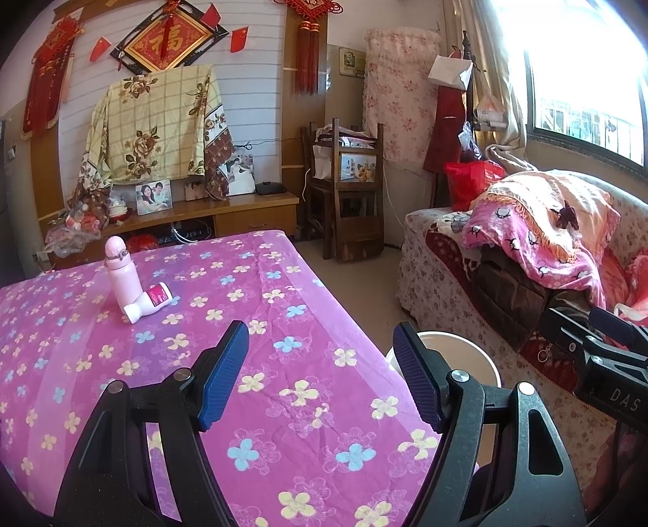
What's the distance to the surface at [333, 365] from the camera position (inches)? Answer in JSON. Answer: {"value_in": 13.9}
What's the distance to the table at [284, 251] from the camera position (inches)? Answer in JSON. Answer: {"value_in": 28.0}
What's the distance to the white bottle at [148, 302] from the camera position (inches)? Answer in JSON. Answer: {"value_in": 16.1}
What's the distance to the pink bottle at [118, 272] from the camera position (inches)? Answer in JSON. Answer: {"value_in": 14.7}
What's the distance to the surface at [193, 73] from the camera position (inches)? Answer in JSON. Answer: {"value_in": 41.7}
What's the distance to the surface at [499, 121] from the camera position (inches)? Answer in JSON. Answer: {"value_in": 40.6}
